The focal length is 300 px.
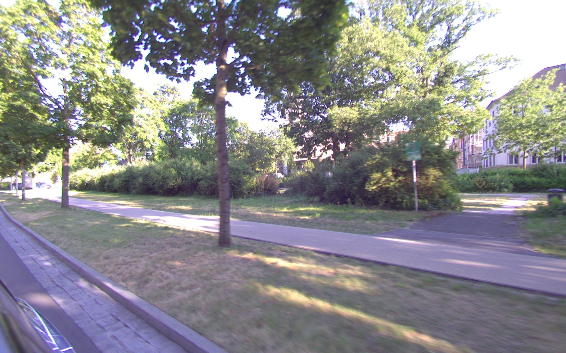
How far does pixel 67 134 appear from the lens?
11065mm

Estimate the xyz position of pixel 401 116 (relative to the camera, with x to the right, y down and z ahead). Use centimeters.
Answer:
(1103, -546, 2781)

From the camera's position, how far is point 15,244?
24.2 ft

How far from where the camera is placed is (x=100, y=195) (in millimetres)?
26946

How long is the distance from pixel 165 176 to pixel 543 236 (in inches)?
675

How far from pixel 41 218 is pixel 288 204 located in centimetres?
958

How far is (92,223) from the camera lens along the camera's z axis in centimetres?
1000

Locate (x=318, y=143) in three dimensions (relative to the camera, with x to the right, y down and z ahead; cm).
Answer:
(528, -473, 4429)

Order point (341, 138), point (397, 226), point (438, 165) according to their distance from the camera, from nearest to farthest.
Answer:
point (397, 226)
point (438, 165)
point (341, 138)

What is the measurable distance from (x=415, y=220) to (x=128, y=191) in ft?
72.2

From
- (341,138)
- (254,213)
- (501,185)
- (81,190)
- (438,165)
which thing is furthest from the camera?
(341,138)

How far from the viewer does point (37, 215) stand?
13301mm

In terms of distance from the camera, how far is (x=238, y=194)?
14.9 meters

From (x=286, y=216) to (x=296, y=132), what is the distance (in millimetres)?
32051

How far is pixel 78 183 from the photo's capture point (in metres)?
33.0

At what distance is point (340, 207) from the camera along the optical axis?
10.9 m

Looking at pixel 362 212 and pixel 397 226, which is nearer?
pixel 397 226

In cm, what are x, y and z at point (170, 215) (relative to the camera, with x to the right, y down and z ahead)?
(-458, 153, 1203)

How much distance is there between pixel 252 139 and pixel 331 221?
2412 inches

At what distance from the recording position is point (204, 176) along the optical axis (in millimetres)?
15574

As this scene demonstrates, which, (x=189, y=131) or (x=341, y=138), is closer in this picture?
(x=341, y=138)

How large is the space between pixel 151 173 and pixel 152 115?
4698 centimetres

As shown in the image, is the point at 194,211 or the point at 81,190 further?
the point at 81,190
